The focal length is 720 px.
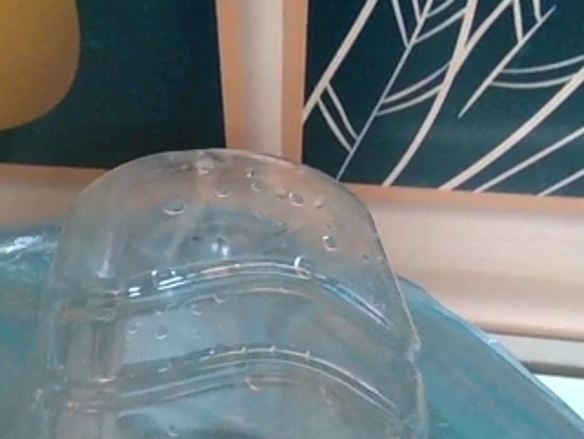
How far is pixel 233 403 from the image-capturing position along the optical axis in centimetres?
16.6

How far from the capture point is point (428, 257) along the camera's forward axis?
1.516 ft

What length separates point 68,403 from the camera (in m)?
0.166

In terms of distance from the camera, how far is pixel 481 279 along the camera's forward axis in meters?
0.472

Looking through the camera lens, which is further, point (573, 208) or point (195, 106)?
point (573, 208)

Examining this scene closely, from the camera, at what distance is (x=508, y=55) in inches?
13.85

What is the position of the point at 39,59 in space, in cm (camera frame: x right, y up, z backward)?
(-13.2, 8.4, -37.0)

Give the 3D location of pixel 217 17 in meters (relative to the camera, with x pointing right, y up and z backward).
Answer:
(-0.036, 0.094, -0.346)

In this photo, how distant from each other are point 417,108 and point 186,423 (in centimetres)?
25.2

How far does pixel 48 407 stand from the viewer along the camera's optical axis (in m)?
0.167

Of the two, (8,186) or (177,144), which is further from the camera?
(8,186)

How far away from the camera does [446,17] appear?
0.339 meters

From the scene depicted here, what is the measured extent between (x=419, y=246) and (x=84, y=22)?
0.235 metres

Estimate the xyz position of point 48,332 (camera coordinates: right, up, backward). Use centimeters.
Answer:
(-6.2, -2.8, -17.6)

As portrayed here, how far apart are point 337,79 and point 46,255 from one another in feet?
0.719

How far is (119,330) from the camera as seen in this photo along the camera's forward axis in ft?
0.578

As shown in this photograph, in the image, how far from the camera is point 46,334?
17.5 centimetres

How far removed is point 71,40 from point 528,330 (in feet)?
1.109

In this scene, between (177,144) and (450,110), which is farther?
(177,144)

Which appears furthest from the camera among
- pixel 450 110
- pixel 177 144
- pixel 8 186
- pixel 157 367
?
pixel 8 186

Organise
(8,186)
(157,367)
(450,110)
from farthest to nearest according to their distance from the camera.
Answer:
(8,186)
(450,110)
(157,367)

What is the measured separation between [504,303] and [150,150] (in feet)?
0.813

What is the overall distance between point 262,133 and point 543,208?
0.159 metres
